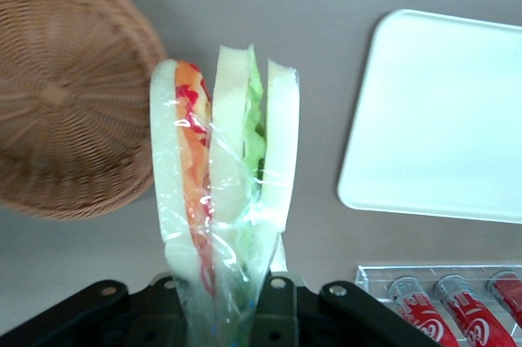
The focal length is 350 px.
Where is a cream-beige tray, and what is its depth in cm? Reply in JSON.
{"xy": [453, 116], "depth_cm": 45.3}
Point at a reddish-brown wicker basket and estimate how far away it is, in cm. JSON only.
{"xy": [49, 84], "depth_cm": 40.0}
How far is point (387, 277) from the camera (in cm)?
55.2
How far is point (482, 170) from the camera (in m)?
0.486
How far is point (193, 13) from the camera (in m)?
0.393
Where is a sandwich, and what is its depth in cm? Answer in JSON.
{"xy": [224, 165], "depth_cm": 12.0}
